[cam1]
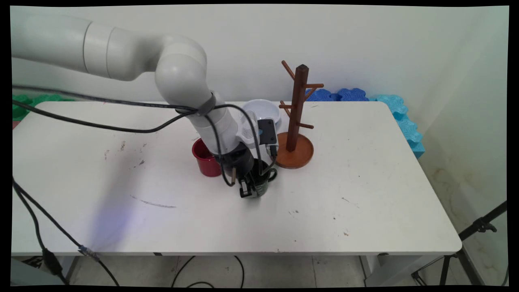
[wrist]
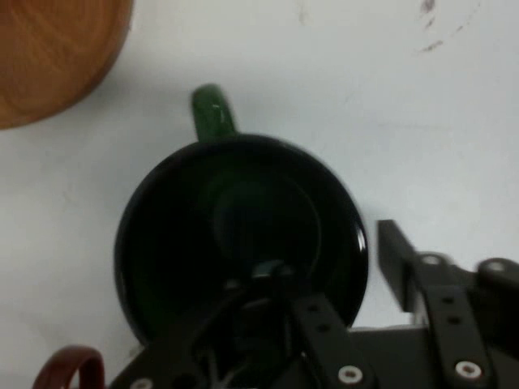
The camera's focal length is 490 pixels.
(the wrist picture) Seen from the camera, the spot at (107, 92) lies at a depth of 24.6 centimetres.
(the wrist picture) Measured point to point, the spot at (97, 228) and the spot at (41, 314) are 5.3 centimetres apart.
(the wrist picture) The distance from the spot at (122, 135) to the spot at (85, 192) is 3.4 centimetres.
